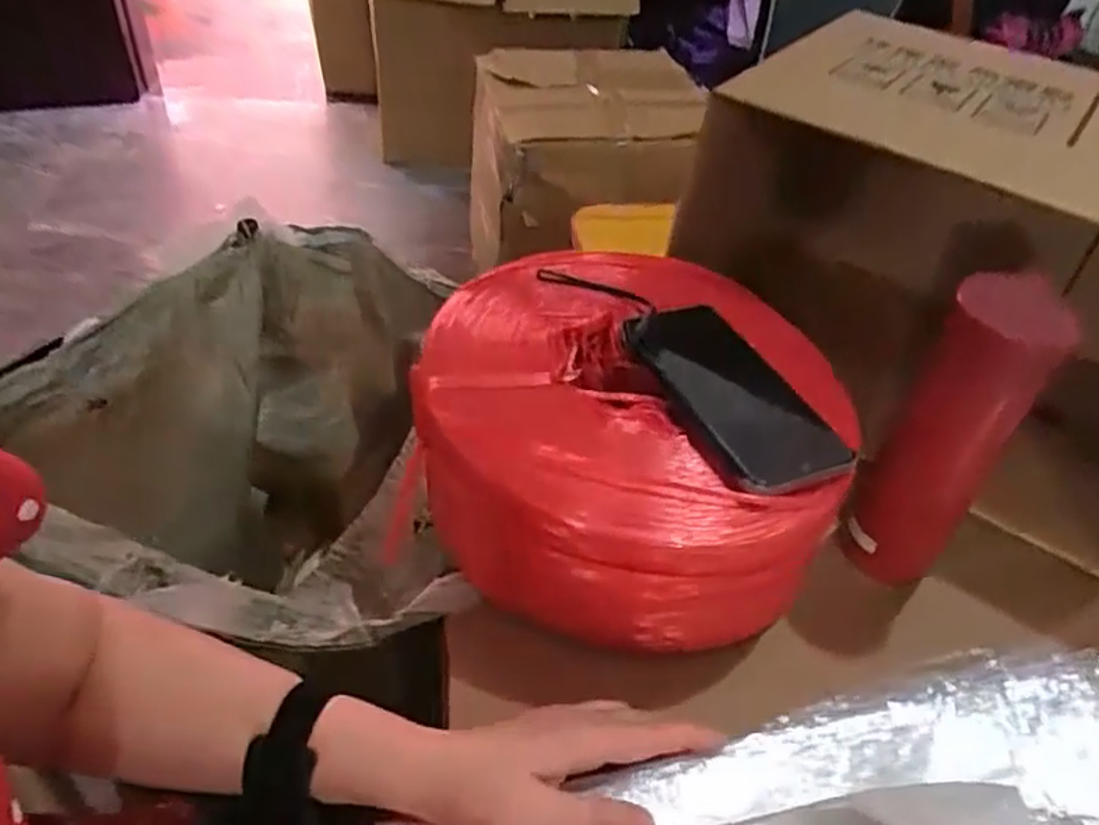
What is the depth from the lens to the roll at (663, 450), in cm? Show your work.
Opposite edges: (418, 445), (860, 445)
Physical size across the view ≈ 31.1 cm
Size in pixels = 860 − 418 = 442 px
Focal length ≈ 800 px
Depth = focal length × physical size ÷ size in pixels = 800 × 31.1 ÷ 442 = 56.3 cm
